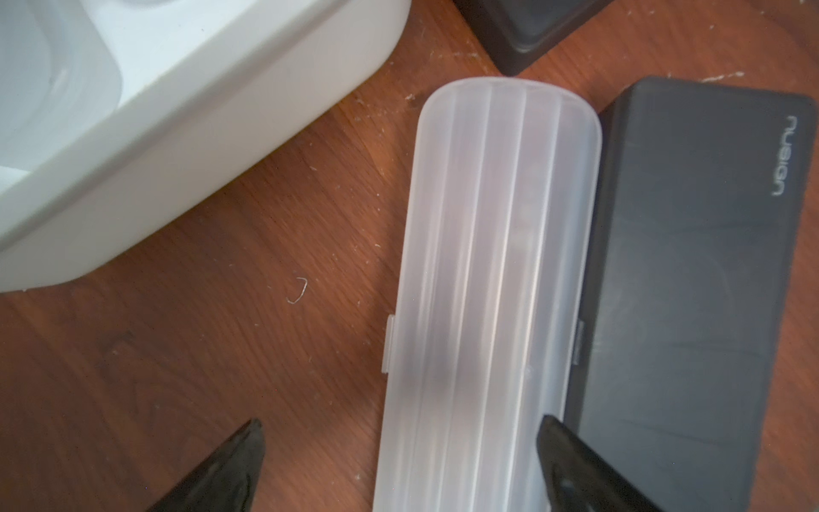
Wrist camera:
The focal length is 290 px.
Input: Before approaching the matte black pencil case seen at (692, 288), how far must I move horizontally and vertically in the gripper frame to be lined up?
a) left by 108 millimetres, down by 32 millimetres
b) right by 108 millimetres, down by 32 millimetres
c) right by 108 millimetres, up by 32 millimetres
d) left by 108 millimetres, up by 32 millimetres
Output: c
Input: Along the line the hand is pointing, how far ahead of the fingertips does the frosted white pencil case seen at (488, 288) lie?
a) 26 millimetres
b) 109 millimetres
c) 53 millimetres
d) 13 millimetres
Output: c
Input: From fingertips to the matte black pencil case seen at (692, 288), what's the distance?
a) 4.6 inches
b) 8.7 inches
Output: a
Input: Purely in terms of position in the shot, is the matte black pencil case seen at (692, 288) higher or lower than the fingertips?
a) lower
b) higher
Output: b
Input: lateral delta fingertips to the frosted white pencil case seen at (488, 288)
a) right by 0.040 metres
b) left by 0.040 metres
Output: a
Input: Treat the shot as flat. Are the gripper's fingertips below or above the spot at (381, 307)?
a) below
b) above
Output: a
